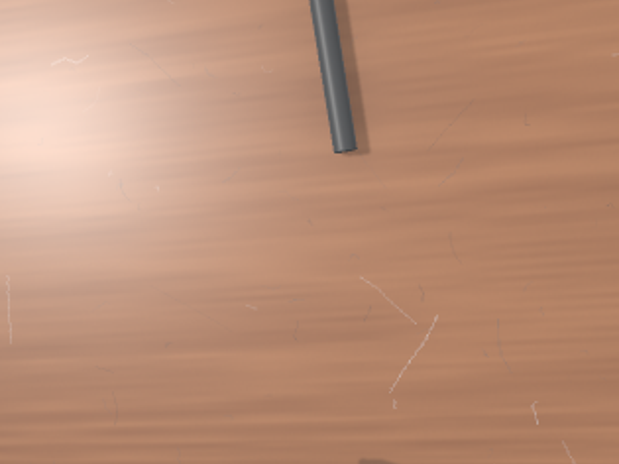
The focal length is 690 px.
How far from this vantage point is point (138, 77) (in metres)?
0.16

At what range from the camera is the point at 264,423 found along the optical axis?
0.509 feet

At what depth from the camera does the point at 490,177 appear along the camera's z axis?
0.14m

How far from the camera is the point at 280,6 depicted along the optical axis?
0.494 feet

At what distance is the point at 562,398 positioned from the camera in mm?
140

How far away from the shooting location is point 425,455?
5.80 inches

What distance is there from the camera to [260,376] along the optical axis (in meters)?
0.15

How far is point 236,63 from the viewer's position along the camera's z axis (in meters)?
0.15
